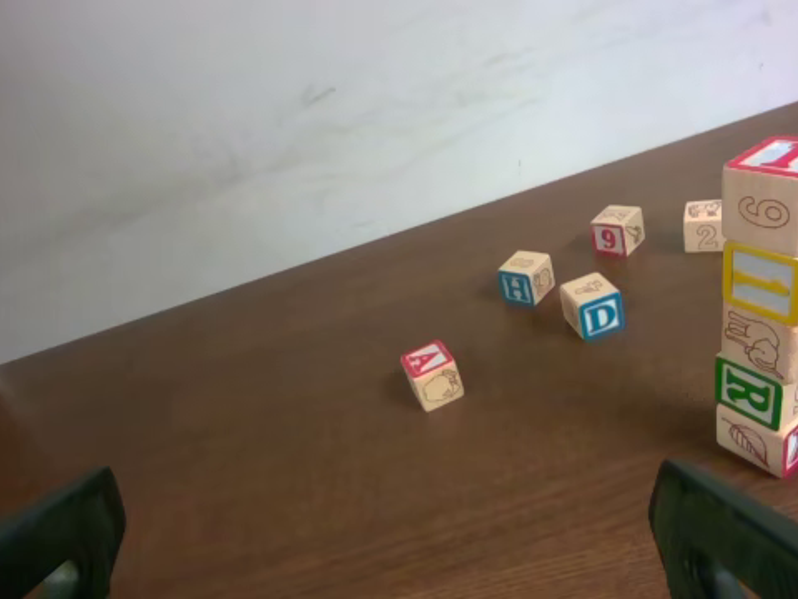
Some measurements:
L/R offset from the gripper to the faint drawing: Right 15.4 cm.
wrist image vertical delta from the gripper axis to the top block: Up 2.9 cm.
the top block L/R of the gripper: Right.
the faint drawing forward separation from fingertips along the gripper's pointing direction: 11.3 cm.
